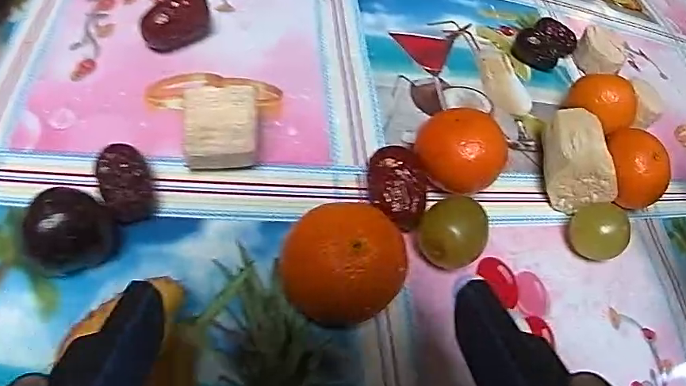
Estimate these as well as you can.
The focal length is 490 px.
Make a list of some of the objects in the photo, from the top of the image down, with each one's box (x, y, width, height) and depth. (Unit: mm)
1. beige food cube: [573, 25, 53, 50]; 236 mm
2. beige food cube: [631, 78, 34, 51]; 204 mm
3. beige food cube: [182, 85, 76, 85]; 154 mm
4. beige food cube: [542, 109, 75, 105]; 172 mm
5. dried red date: [95, 143, 60, 81]; 147 mm
6. dried red date: [367, 146, 61, 85]; 162 mm
7. green grape: [417, 196, 72, 74]; 151 mm
8. green grape: [568, 204, 62, 58]; 164 mm
9. green leaf: [29, 273, 30, 47]; 133 mm

